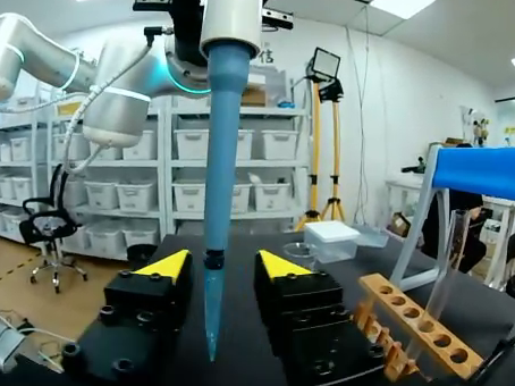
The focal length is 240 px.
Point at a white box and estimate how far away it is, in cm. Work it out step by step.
Pixel: (279, 142)
Edge pixels: (263, 144), (296, 144)
Apparent size = 296 − 263 = 33 px
True size ≈ 27.0 cm
Depth = focal length × true size ÷ apparent size = 240 × 27.0 ÷ 33 = 196.4 cm
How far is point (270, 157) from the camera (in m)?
1.886
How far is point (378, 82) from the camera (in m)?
2.379
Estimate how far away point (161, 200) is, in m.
1.858
